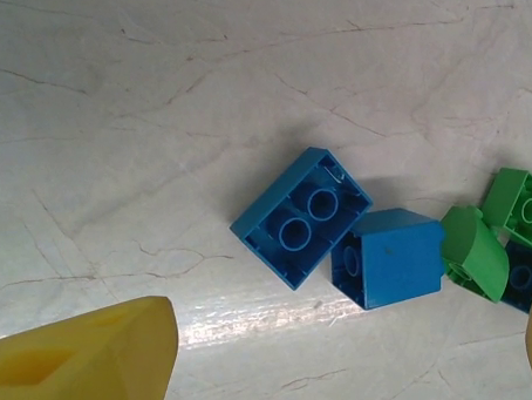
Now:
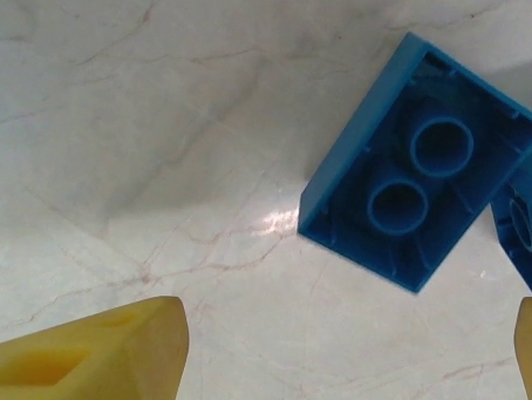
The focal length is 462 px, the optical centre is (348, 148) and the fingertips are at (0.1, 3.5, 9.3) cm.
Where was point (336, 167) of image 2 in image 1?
[269, 204]
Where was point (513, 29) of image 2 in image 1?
[357, 159]
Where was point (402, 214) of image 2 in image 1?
[295, 239]
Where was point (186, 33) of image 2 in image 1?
[189, 117]
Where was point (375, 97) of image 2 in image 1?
[291, 174]
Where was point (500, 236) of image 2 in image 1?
[334, 278]
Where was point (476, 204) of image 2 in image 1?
[334, 239]
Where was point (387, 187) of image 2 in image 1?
[292, 221]
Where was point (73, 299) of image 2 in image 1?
[20, 288]
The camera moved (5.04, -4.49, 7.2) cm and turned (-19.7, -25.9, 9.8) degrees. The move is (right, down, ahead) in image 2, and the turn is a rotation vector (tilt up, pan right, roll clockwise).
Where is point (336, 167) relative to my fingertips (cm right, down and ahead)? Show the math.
Same point in image 1: (269, 204)
Lens distortion: small
With the camera's turn undone = (269, 204) rotated by (19.7, 25.9, -9.8) degrees = (481, 35)
Parallax in x = 481 - 336 = 145 px
Pixels from centre = 481 - 348 = 133 px
Depth = (focal length * move right - pixels from centre * move ahead) / parallax = (462 * 5.04 - 133 * 7.2) / 145 = (2328.48 - 957.6) / 145 = 1370.88 / 145 = 9.5 cm
Right of the camera = (x - centre x) * depth / focal length = (336 - 348) * 9.5 / 462 = -0.2 cm
Down from the camera = (y - centre y) * depth / focal length = (167 - 148) * 9.5 / 462 = 0.4 cm
From the fingertips = (right, down, depth) - fingertips = (-0.2, 0.4, 9.5) - (0.1, 3.5, 9.3) = (-0.3, -3.1, 0.2) cm
Between the fingers? no
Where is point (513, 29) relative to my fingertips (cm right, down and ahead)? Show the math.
Same point in image 1: (357, 159)
Lens distortion: small
With the camera's turn undone = (357, 159) rotated by (19.7, 25.9, -9.8) degrees = (579, -39)
Parallax in y = -39 - 29 = -68 px
Pixels from centre = -39 - 148 = -187 px
Depth = (focal length * move down - pixels from centre * move ahead) / parallax = (462 * (-4.49) - (-187) * 7.2) / (-68) = (-2074.38 - (-1346.4)) / (-68) = -727.98 / (-68) = 10.7 cm
Right of the camera = (x - centre x) * depth / focal length = (513 - 348) * 10.7 / 462 = 3.8 cm
Down from the camera = (y - centre y) * depth / focal length = (29 - 148) * 10.7 / 462 = -2.8 cm
From the fingertips = (right, down, depth) - fingertips = (3.8, -2.8, 10.7) - (0.1, 3.5, 9.3) = (3.7, -6.3, 1.4) cm
Between the fingers? no
